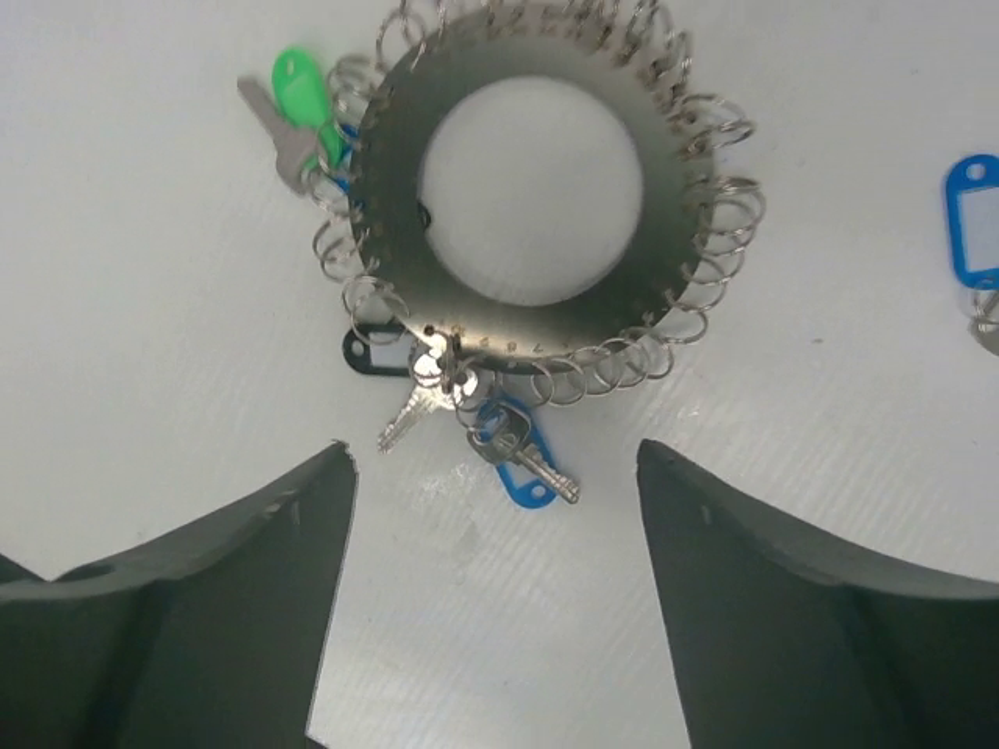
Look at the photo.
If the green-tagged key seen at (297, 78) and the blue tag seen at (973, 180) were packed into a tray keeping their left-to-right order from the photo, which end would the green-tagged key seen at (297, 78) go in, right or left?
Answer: left
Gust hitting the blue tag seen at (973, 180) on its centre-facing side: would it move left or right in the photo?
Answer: right
